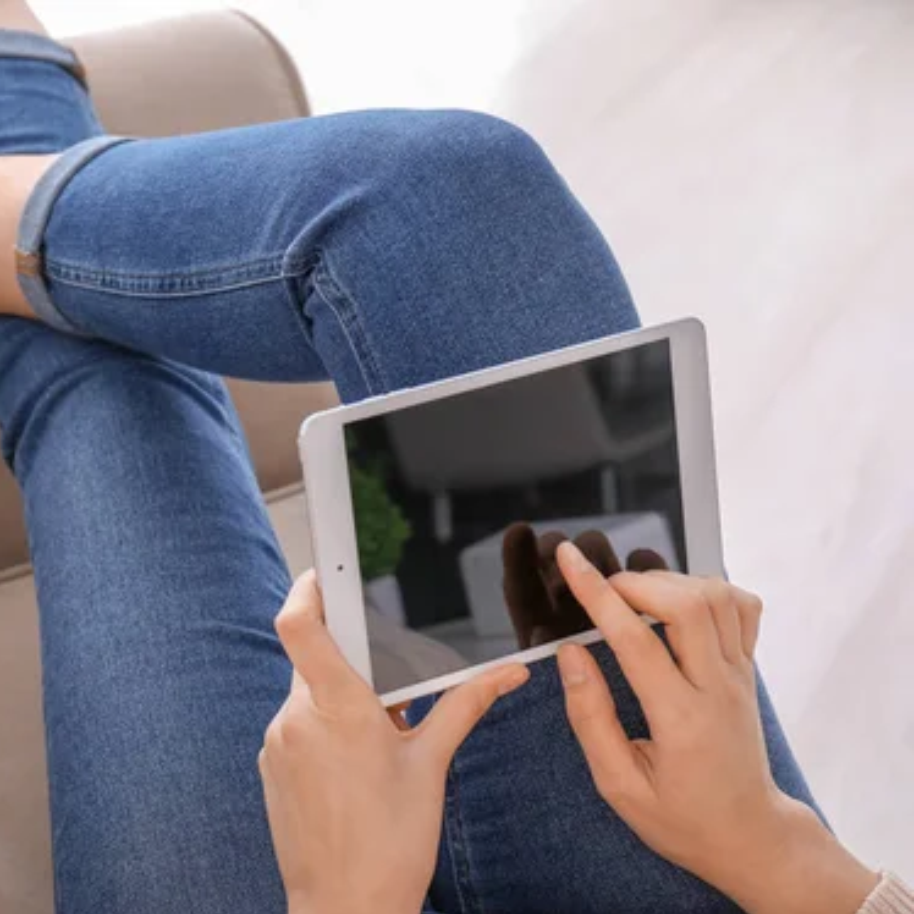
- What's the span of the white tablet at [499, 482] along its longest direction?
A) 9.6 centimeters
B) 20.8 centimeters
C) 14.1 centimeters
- B
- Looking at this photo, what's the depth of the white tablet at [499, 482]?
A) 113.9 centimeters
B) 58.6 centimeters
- A
